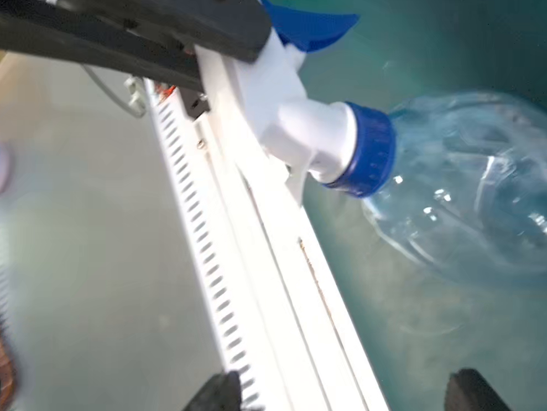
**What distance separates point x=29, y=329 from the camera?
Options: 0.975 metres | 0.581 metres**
0.581 metres

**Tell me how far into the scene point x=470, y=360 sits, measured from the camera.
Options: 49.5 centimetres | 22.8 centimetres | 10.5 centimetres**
22.8 centimetres

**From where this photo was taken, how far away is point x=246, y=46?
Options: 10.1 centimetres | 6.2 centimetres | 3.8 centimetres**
10.1 centimetres

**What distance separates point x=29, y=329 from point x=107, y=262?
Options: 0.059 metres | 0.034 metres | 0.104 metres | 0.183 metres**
0.183 metres

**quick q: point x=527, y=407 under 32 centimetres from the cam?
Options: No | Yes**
Yes

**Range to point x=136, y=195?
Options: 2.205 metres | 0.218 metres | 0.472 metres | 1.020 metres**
0.472 metres

